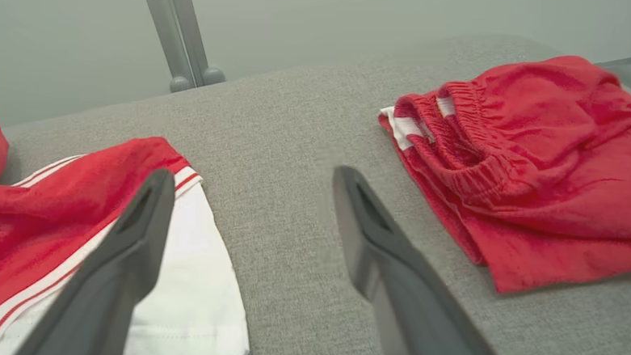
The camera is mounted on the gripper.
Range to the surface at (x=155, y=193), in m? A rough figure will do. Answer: ~0.09 meters.
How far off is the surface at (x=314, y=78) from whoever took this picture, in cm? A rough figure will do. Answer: ~41 centimeters.
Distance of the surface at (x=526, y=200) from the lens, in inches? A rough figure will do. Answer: ~9 inches.
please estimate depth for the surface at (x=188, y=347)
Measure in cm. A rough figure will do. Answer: ~19 centimeters.
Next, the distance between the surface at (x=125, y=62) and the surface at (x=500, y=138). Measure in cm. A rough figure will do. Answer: ~63 centimeters.
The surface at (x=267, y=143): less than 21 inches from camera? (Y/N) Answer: Y.
